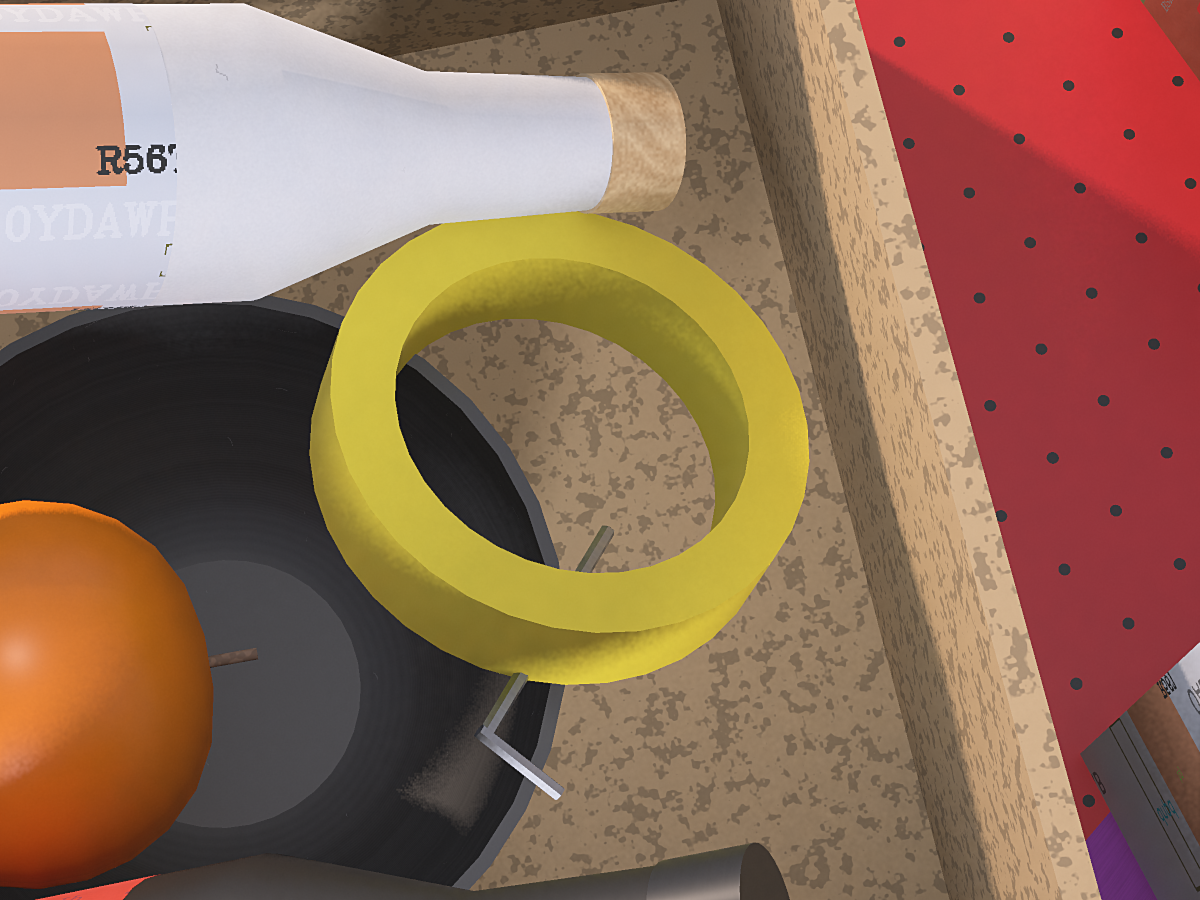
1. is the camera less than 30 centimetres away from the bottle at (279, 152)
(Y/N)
N.
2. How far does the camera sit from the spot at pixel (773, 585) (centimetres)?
63.1
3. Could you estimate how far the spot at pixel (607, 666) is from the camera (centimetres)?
55.0
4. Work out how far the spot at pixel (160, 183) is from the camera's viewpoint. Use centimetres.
51.1
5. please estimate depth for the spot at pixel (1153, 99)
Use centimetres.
67.2
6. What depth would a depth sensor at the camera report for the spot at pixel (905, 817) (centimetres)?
61.6
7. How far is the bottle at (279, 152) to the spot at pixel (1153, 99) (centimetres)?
25.2
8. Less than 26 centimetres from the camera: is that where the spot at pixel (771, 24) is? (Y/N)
N.
